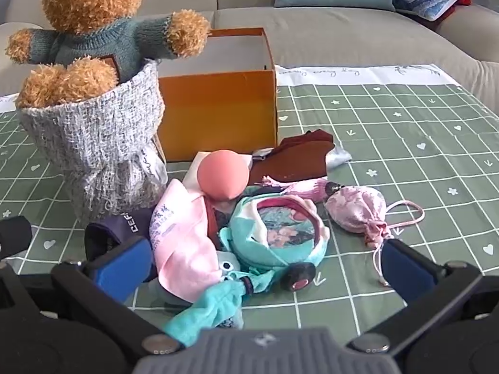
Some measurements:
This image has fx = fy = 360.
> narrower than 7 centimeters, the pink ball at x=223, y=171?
yes
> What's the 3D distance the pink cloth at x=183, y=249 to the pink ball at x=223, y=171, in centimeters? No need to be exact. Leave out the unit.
10
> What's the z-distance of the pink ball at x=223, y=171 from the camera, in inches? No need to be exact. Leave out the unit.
14
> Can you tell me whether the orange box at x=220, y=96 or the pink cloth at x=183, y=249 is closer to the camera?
pink cloth
